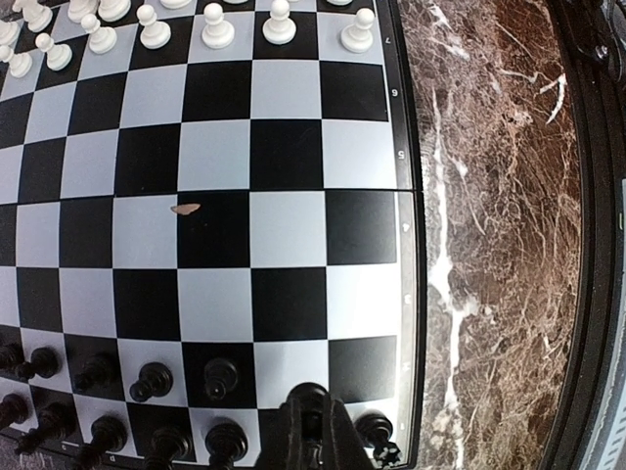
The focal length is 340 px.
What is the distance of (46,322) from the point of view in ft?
0.42

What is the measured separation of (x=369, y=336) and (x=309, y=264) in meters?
0.04

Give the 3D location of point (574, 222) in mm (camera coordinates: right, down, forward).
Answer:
(176, -9, 170)

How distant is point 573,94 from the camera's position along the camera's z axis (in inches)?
6.97

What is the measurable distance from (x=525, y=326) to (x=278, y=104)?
18.2 cm

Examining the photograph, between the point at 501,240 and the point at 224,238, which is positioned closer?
the point at 224,238

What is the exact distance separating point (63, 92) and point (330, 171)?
0.480 ft

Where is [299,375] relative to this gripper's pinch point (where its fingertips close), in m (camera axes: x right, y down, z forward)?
(-0.005, 0.006, 0.044)

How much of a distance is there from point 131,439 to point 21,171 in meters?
0.15

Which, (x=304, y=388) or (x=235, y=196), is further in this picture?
(x=235, y=196)

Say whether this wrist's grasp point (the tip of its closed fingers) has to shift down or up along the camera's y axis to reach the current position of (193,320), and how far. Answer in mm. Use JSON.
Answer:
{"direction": "up", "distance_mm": 18}

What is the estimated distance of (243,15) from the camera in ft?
0.47

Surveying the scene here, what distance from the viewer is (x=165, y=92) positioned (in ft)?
0.45

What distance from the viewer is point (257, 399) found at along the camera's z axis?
0.13 metres

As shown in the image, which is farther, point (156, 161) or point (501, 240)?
point (501, 240)

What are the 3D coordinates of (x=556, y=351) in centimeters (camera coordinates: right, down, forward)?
(16.1, 7.4, 16.5)

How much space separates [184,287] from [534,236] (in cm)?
19.0

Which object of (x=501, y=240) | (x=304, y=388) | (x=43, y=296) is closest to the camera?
(x=304, y=388)

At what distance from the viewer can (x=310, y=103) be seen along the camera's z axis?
14.3 centimetres

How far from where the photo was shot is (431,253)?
6.34 inches

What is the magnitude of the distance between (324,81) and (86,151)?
118mm

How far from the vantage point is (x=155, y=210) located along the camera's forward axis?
0.14 m

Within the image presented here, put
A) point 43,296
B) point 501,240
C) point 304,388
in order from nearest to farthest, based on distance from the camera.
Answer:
1. point 304,388
2. point 43,296
3. point 501,240

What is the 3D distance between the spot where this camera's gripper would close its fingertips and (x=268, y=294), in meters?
0.06

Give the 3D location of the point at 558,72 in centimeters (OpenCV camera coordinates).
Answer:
(18.5, -11.9, 17.7)

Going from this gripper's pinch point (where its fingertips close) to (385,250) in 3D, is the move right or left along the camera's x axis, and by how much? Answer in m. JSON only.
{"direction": "right", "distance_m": 0.033}

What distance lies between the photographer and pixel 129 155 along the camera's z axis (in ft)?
0.44
